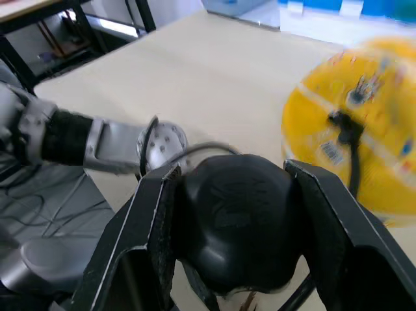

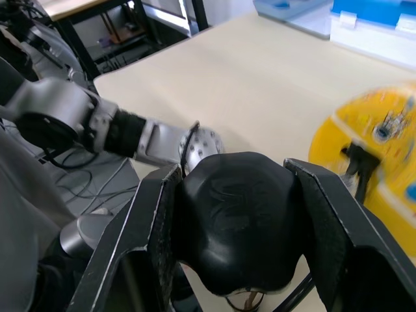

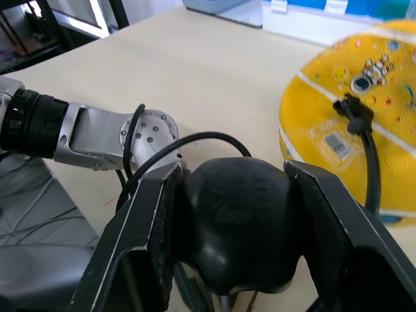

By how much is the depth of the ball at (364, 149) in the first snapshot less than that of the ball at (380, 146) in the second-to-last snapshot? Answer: 1.4 inches
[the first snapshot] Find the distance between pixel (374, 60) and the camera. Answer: 8.1 inches
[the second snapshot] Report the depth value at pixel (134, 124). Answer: 12.6 inches
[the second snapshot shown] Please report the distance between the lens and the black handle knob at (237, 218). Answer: 2.8 inches
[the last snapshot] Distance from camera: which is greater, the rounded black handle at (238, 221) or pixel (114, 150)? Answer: pixel (114, 150)
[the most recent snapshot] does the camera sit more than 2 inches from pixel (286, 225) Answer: yes
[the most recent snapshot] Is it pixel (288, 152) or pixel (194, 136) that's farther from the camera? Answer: pixel (288, 152)
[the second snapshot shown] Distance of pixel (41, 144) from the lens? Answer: 11.8 inches
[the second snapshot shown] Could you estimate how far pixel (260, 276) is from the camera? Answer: 2.7 inches
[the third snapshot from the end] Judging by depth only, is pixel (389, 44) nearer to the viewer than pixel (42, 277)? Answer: yes
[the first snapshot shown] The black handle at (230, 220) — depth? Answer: 2.8 inches
